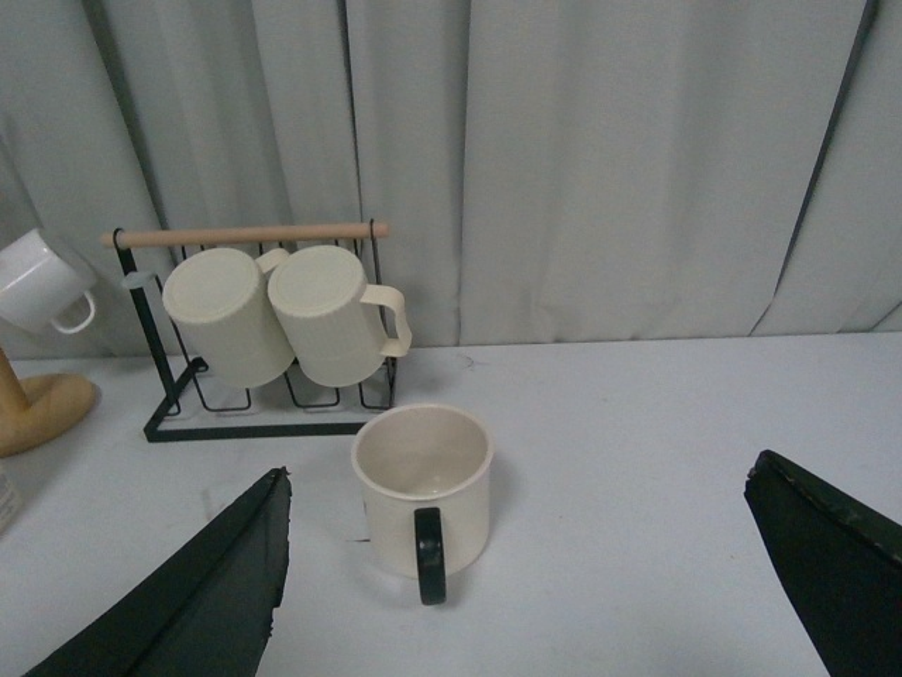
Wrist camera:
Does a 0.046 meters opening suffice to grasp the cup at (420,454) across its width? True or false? False
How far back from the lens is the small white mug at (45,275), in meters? 0.479 meters
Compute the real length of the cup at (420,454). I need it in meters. 0.134 meters
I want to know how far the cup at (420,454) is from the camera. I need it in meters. 0.433 meters
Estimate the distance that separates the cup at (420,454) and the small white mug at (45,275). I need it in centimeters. 36.0 centimeters
